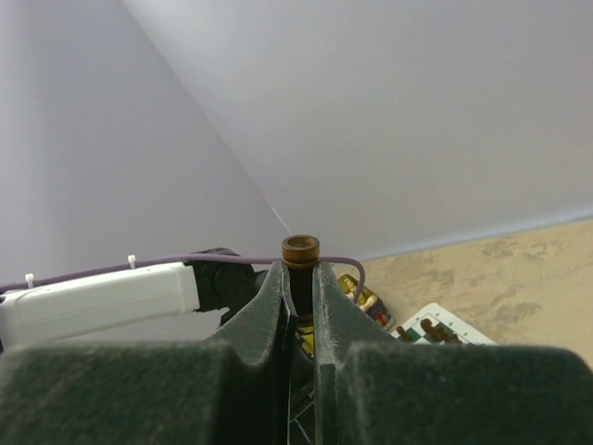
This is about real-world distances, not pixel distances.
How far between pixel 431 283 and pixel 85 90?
0.787 metres

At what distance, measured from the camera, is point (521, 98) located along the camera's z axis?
58.4 cm

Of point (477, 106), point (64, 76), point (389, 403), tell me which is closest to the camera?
point (389, 403)

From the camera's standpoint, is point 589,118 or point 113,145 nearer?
point 589,118

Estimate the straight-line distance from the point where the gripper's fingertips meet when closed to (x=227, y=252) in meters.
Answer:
0.319

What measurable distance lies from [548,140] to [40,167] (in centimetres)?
87.8

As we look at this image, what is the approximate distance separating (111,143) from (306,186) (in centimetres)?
43.1

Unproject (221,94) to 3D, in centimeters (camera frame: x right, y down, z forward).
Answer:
(-17.0, -29.3, 92.8)

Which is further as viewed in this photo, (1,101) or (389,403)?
(1,101)

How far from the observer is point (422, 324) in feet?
1.920

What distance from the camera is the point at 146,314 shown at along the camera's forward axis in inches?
16.06

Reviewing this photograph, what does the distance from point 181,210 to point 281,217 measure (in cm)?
27.5

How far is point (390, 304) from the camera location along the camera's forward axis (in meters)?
0.737

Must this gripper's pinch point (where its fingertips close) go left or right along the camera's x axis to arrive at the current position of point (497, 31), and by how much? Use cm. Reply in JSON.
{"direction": "right", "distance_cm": 27.7}

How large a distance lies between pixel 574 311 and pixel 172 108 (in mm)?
875

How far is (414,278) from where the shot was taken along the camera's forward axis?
29.85 inches

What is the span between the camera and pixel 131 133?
0.880 m

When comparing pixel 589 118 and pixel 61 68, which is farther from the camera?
pixel 61 68

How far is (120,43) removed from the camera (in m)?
0.908

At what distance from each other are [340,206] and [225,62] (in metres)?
0.401

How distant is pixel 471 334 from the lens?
55.2 centimetres

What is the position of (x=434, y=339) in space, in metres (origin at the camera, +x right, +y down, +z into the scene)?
(0.203, 0.173, 0.585)

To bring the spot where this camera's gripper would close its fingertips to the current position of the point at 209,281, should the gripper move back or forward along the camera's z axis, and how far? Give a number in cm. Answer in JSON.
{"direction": "forward", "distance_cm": 27.4}

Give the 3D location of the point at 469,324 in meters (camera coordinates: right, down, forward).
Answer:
(0.251, 0.148, 0.574)

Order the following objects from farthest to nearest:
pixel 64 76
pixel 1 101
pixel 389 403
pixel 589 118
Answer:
pixel 64 76 > pixel 1 101 > pixel 589 118 > pixel 389 403

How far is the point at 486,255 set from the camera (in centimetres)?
68.1

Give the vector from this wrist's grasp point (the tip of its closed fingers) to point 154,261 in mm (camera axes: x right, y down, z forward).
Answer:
(-156, 25, 288)
